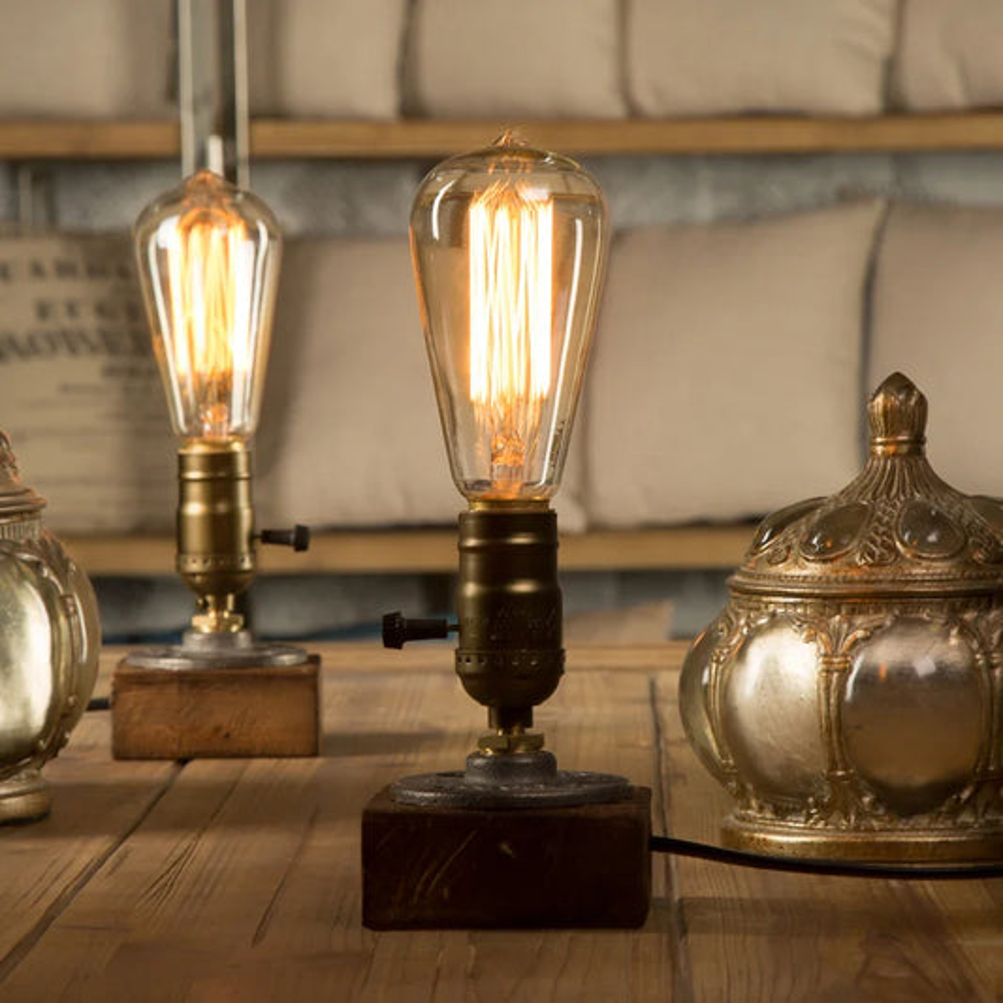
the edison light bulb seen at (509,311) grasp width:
2.4 inches
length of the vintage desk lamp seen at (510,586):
10.5 inches
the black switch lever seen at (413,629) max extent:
1.0 inches
